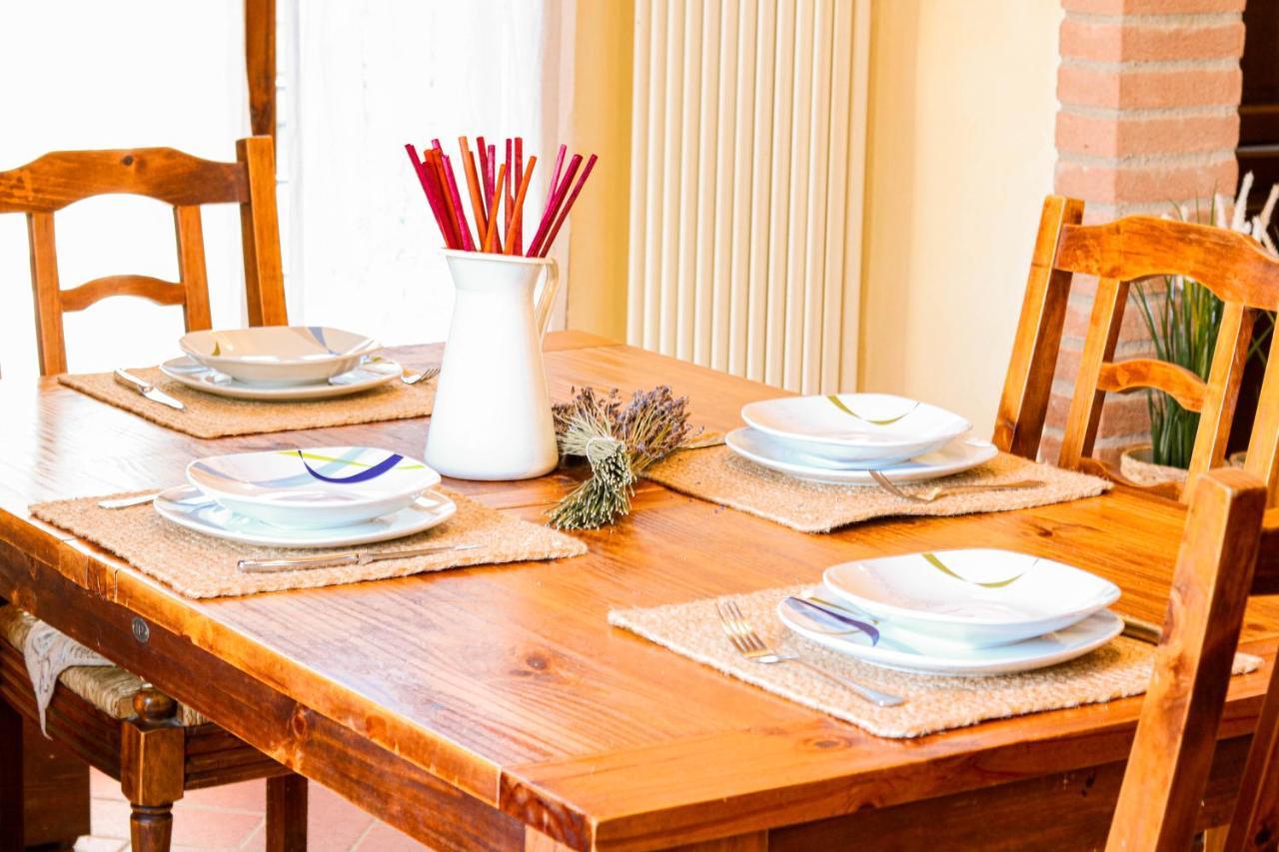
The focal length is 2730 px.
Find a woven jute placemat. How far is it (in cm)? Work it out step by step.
Pixel: (916, 688)
Edges: (609, 622), (1254, 668)
Apparent size = √((1254 - 609)² + (668 - 622)²) = 647 px
True size ≈ 49.6 cm
Depth = focal length × true size / apparent size = 2730 × 49.6 / 647 = 209.3 cm
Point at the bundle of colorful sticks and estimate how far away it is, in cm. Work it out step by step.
Pixel: (497, 197)
Edges: (423, 187), (571, 205)
Apparent size = √((571 - 423)² + (205 - 187)²) = 149 px
True size ≈ 14.4 cm
Depth = focal length × true size / apparent size = 2730 × 14.4 / 149 = 263.8 cm
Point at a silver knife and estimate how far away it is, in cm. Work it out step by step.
Pixel: (337, 559)
Edges: (240, 567), (478, 546)
Apparent size = √((478 - 240)² + (567 - 546)²) = 239 px
True size ≈ 20.5 cm
Depth = focal length × true size / apparent size = 2730 × 20.5 / 239 = 234.2 cm
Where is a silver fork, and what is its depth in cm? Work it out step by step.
Pixel: (771, 656)
Edges: (715, 610), (895, 705)
Apparent size = √((895 - 715)² + (705 - 610)²) = 204 px
True size ≈ 16.2 cm
Depth = focal length × true size / apparent size = 2730 × 16.2 / 204 = 216.8 cm
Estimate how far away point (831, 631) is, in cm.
214.4
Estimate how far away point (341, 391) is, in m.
3.029
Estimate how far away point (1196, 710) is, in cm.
176.3
